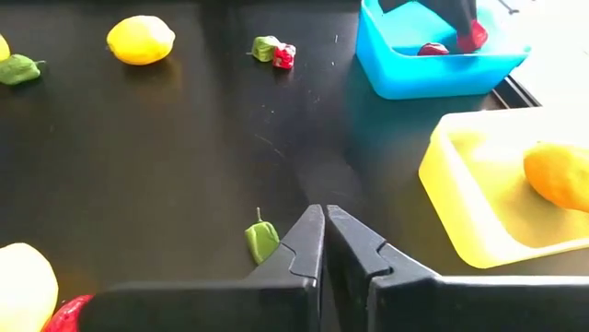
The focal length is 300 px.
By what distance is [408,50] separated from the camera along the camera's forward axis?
436mm

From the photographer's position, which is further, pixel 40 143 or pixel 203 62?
pixel 203 62

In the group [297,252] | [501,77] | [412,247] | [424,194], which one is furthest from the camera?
[501,77]

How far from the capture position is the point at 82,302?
195 millimetres

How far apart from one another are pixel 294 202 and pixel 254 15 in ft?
1.066

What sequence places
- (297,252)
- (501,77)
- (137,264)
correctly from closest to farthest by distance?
(297,252) → (137,264) → (501,77)

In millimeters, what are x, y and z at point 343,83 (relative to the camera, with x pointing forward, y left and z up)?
(380, -56, 107)

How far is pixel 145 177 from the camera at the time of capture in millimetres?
272

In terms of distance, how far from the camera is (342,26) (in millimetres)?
461

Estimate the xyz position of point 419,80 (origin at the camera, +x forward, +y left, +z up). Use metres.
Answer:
(0.349, -0.140, 0.102)

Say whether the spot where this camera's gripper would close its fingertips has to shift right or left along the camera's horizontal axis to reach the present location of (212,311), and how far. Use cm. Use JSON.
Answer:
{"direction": "left", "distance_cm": 2.1}

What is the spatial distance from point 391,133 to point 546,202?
16.8 cm

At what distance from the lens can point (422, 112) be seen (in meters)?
0.363

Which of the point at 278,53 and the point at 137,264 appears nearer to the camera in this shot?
the point at 137,264

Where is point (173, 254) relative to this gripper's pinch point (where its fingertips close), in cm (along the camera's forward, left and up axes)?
(12.6, 11.1, -5.0)

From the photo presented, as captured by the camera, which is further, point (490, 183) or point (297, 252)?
point (490, 183)

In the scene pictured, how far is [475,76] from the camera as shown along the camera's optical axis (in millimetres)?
361

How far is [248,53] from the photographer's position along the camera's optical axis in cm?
39.5

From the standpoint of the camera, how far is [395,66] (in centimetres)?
33.4

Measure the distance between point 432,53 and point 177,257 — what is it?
15.39 inches

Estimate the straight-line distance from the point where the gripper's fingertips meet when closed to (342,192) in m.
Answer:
0.179

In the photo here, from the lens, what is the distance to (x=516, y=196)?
30.1cm

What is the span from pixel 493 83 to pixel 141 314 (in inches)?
17.91

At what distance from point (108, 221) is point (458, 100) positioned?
41.2 centimetres

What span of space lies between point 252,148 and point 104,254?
0.154 m

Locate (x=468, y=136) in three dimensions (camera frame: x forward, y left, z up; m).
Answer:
(0.289, -0.164, 0.031)

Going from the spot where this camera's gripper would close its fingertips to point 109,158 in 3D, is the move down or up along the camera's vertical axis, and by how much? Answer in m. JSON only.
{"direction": "up", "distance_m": 0.027}
